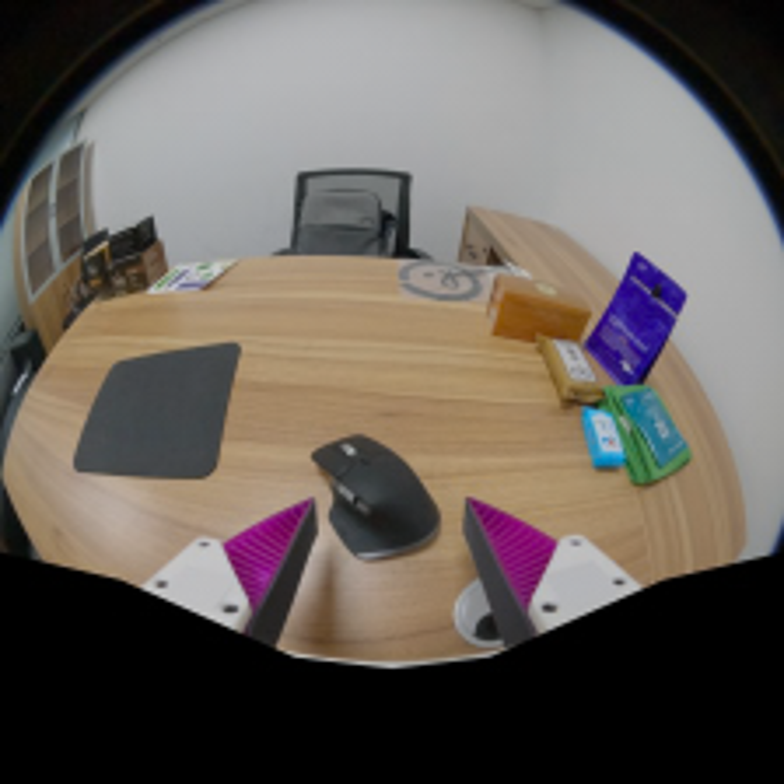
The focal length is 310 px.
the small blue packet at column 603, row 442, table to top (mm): 24
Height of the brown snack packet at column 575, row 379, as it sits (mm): 35
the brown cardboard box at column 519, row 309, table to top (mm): 79
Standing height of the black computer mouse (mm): 47
